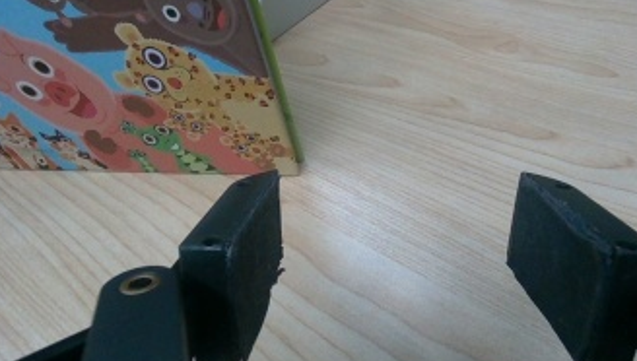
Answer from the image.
Q1. I'd like the distance from the camera to pixel x=362, y=35. No need to be exact.
A1. 26 centimetres

Q2. farther from camera: pixel x=259, y=231 or pixel x=558, y=10?
A2. pixel x=558, y=10

Q3. Less than 33 centimetres between the lens and pixel x=535, y=111?
A3. yes

Q4. depth of pixel x=630, y=66
No need to be exact.
A4. 20 centimetres

Q5. How far off is pixel x=523, y=239 from whoever took this picture? No need to be exact.
A5. 9 centimetres

Q6. Guess how far pixel x=498, y=222 is from the lens. No need to be exact.
A6. 16 centimetres

